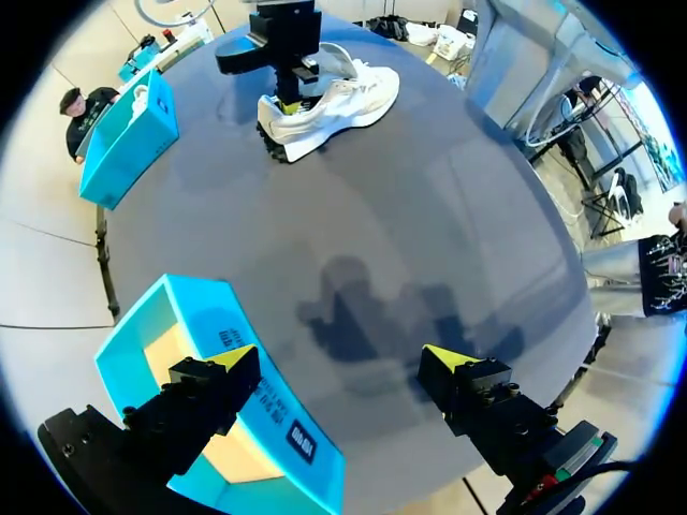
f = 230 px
the sneaker at (333, 101) z distance from camera: 10.8 inches
camera range to the point at (311, 113): 10.9 inches
the point at (405, 136) z distance from camera: 14.0 inches
range the point at (281, 264) to the sneaker at (333, 101): 10.3 inches
the point at (377, 92) observed depth: 12.2 inches
viewer distance to the point at (341, 233): 13.2 inches
